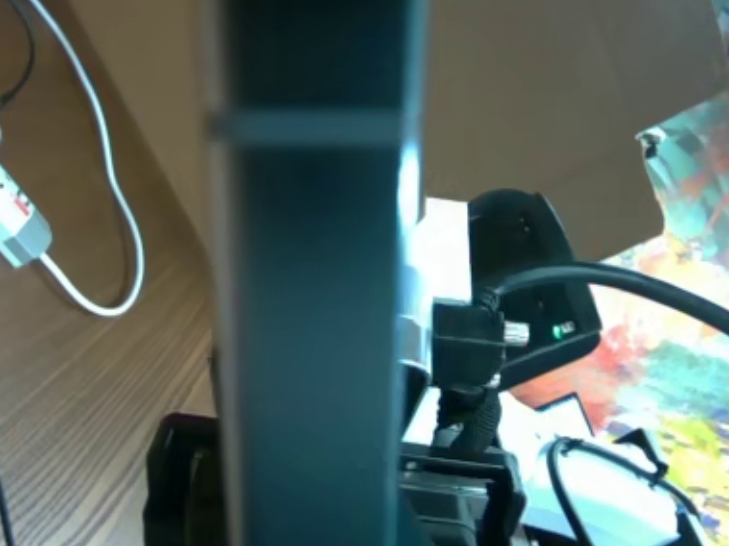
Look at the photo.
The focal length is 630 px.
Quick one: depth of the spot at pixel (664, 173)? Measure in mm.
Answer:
approximately 2404 mm
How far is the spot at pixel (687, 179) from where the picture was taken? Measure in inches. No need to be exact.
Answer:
approximately 94 in
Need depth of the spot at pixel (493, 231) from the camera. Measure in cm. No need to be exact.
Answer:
approximately 23 cm
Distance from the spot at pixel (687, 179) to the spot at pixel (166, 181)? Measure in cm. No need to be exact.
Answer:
approximately 211 cm
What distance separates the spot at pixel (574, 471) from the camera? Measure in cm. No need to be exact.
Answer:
approximately 34 cm
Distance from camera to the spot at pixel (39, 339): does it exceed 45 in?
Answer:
no
